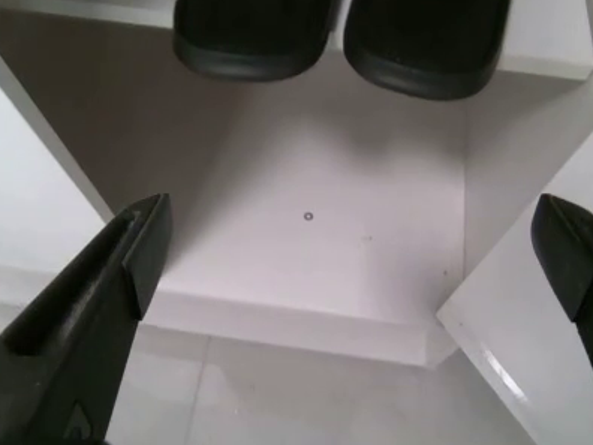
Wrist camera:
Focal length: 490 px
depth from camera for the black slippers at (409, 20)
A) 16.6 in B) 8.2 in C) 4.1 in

B

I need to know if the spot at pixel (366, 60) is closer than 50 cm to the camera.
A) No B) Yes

B

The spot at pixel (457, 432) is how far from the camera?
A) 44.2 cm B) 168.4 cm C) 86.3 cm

A

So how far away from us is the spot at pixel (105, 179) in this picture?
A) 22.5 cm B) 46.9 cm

B

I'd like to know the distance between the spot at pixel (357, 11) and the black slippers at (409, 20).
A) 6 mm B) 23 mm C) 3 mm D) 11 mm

B

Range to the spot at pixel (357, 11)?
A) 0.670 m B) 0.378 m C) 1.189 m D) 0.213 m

D

